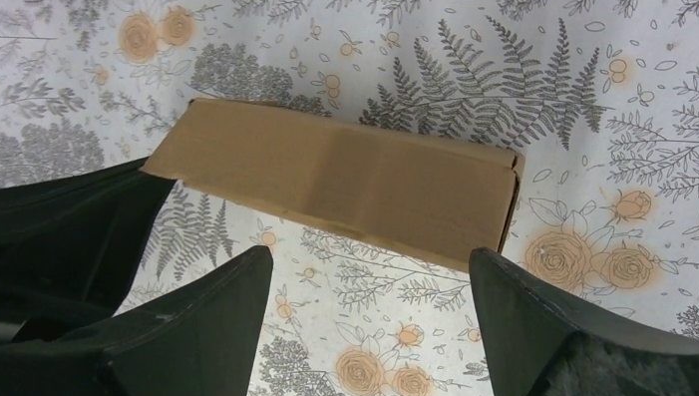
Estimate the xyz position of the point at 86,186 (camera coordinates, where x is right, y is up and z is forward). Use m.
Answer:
(-0.122, 0.006, 0.206)

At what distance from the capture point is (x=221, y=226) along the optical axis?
1.192ft

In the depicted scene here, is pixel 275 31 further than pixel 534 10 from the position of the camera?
Yes

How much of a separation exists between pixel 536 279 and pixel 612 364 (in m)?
0.047

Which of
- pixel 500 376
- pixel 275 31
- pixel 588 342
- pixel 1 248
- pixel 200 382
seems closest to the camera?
pixel 588 342

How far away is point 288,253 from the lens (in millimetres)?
345

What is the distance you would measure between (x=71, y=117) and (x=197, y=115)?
0.244 m

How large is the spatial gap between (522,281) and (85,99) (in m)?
0.418

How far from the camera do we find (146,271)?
1.319ft

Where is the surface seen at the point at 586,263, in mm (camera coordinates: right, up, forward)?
(152, -42, 266)

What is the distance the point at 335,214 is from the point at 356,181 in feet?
0.062

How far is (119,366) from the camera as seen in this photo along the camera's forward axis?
2.49 inches

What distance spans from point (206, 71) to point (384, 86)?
0.481 feet

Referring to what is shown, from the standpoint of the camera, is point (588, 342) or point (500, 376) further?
point (500, 376)

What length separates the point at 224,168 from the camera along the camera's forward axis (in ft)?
0.698

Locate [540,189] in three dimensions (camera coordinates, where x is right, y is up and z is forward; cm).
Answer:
(12.3, 0.6, 27.0)

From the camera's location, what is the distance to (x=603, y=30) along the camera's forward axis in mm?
245

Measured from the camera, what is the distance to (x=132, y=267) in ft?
0.742

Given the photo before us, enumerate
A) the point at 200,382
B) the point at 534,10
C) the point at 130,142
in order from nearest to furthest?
the point at 200,382 → the point at 534,10 → the point at 130,142

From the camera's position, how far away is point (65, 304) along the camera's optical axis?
0.622ft

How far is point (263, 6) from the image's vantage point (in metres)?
0.321

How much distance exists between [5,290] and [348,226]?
0.131 meters

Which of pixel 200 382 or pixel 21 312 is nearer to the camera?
pixel 200 382
